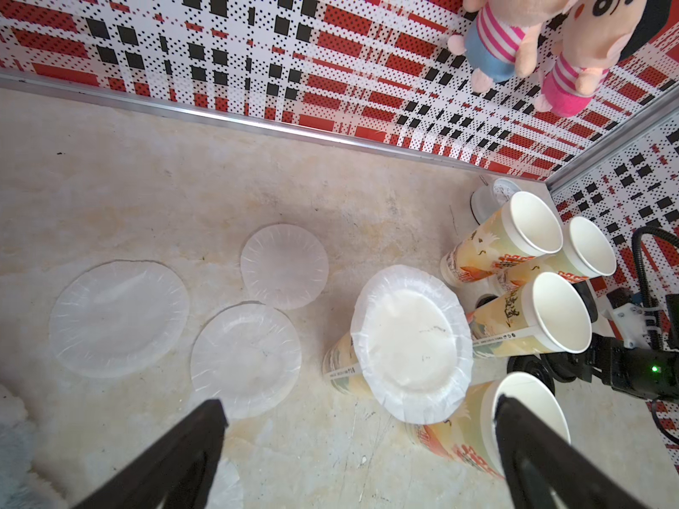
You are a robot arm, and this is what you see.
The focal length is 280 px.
depth excess of pixel (214,71) over pixel (142,478) ... 39 centimeters
depth excess of pixel (111,219) over pixel (531,293) ... 6 centimeters
depth excess of pixel (175,141) over pixel (366,341) ... 21 centimeters
depth of pixel (559,203) ... 78 centimeters
straight-line distance pixel (175,141) to pixel (214,71) ... 12 centimeters
distance pixel (559,203) to pixel (111,219) ... 100 centimeters
pixel (531,293) → pixel (142,478) length ... 35 centimeters
